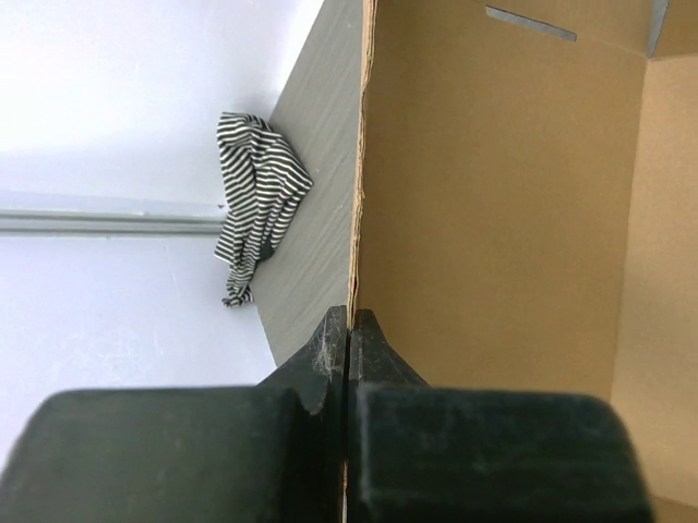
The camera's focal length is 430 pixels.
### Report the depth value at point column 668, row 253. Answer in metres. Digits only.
0.230

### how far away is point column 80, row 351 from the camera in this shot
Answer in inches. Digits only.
23.1

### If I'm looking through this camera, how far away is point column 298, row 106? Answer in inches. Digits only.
23.2

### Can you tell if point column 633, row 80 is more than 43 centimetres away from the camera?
No

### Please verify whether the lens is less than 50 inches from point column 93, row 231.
Yes

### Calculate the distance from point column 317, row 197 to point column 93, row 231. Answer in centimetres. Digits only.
40.3

